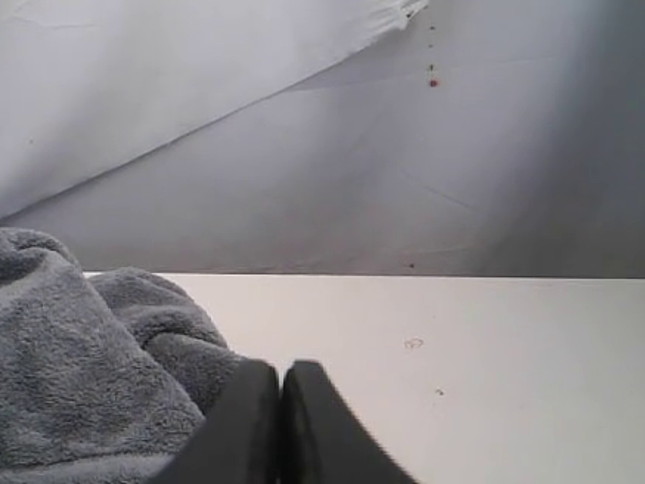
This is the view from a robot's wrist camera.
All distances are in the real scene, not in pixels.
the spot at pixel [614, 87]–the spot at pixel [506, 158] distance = 14.1cm
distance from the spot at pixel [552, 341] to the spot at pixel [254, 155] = 45.5cm
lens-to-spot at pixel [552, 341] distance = 59.4cm
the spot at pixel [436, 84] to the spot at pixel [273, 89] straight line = 19.4cm
